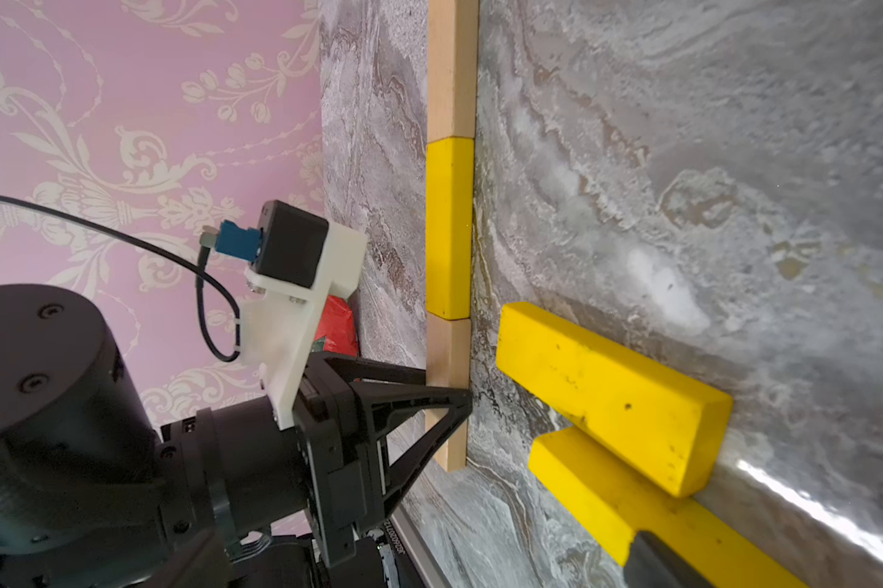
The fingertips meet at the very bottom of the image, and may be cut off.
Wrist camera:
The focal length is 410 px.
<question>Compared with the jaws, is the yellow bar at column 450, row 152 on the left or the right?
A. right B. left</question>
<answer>A. right</answer>
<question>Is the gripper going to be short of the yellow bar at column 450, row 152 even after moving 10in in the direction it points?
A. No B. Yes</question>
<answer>A. No</answer>
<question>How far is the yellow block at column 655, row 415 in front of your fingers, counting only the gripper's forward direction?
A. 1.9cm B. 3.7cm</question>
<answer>B. 3.7cm</answer>
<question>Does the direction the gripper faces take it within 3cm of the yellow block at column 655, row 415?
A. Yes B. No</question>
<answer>B. No</answer>
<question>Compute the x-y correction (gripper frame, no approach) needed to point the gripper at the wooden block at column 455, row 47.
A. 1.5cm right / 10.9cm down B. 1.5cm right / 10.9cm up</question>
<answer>B. 1.5cm right / 10.9cm up</answer>
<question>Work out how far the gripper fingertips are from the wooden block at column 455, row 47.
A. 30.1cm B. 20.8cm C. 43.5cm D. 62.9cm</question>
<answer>B. 20.8cm</answer>
